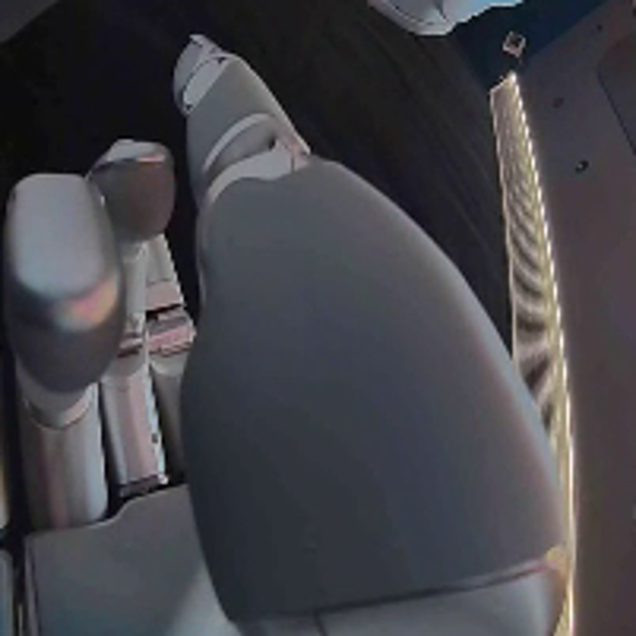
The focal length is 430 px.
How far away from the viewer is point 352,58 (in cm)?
140.8

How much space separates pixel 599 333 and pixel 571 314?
5.60 inches

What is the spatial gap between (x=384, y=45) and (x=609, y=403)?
4.538ft

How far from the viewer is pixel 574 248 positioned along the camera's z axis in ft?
5.54

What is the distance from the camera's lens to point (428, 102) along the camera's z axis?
1.77m

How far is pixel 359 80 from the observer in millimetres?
1403

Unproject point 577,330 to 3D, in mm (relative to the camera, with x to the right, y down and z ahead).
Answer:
(1007, 69, 1522)

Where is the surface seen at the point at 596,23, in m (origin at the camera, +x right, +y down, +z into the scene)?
(1.818, -1.362, 2.131)

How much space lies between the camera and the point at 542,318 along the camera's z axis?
1.65 m

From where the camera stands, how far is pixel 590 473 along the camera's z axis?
1265 mm

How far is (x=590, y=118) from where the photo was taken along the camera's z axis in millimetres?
1908

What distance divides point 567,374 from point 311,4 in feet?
4.64

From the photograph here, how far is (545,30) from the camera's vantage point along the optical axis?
89.44 inches

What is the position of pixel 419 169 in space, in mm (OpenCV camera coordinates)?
(391, -438, 1554)

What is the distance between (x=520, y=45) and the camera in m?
2.33
